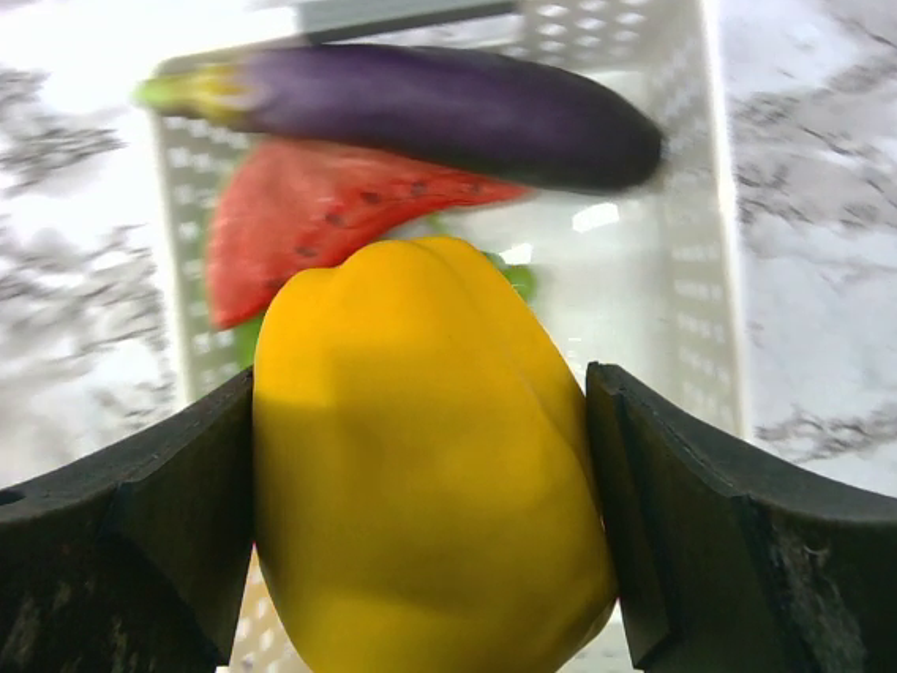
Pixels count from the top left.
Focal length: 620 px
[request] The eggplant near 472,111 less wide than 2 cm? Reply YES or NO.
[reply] NO
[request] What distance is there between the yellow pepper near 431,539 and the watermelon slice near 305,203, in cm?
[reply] 17.2 cm
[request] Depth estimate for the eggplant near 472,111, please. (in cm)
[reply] 22.6 cm
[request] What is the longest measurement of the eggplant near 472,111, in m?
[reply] 0.171 m
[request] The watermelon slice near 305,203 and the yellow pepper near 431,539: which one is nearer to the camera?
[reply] The yellow pepper
